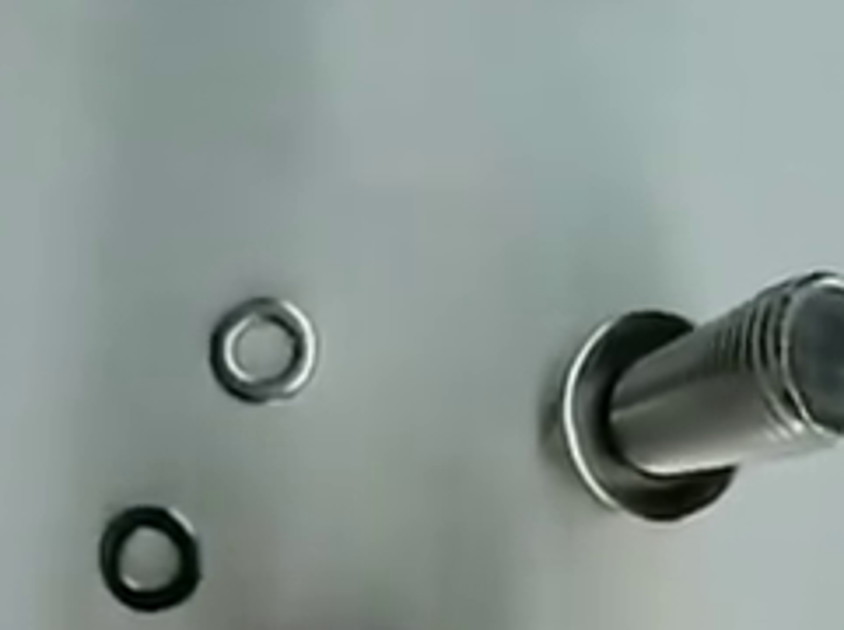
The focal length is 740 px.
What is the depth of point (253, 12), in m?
0.142
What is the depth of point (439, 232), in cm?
13.5
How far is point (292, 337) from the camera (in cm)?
13.3
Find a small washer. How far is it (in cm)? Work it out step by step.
Pixel: (264, 313)
Edge pixels: (211, 351), (316, 351)
Size in the image = 316 - 211 = 105 px
Real size: about 1.9 cm
Distance from the camera = focal length * real size / size in the image = 740 * 1.9 / 105 = 13.4 cm
